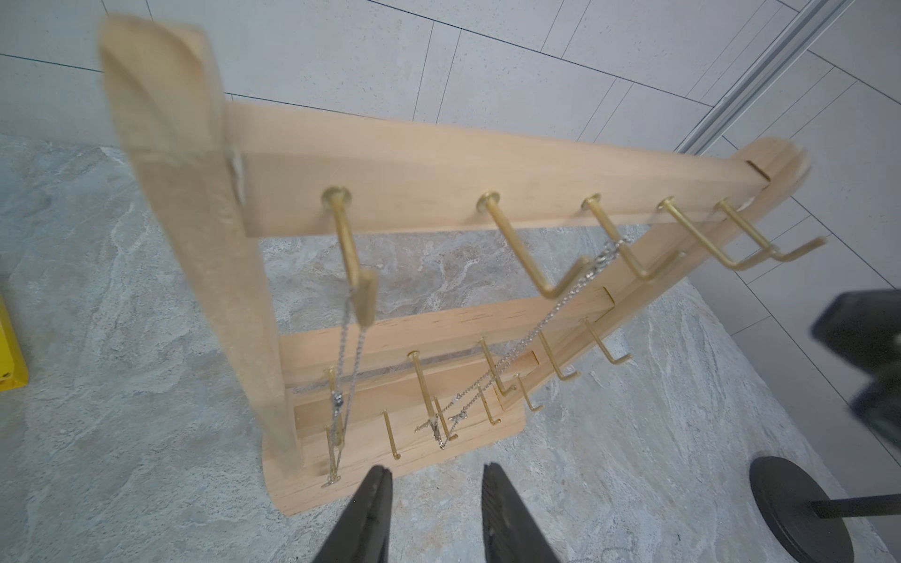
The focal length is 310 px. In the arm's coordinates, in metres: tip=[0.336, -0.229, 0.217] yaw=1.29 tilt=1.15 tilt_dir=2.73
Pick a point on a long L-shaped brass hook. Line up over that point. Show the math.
Long L-shaped brass hook: at (592, 202)
Where the gripper would land: (362, 525)
Offset right in the picture ≈ 0.037 m
Offset up in the picture ≈ 0.068 m
Picture right, in the arm's axes = (cos(yaw), sin(yaw)) = (cos(1.29), sin(1.29)) = (0.277, 0.961)
Picture up, in the arm's axes = (-sin(yaw), cos(yaw)) = (-0.961, 0.277)
Move = offset right × picture right + offset up × picture up = 0.037 × (0.277, 0.961) + 0.068 × (-0.961, 0.277) = (-0.055, 0.054) m
New position = tip + move = (0.336, -0.229) + (-0.055, 0.054) = (0.281, -0.175) m
Distance to move = √((-0.055)² + 0.054²) = 0.077 m
Lined up before moving (within 0.02 m)? 0.077 ≥ 0.02, so no
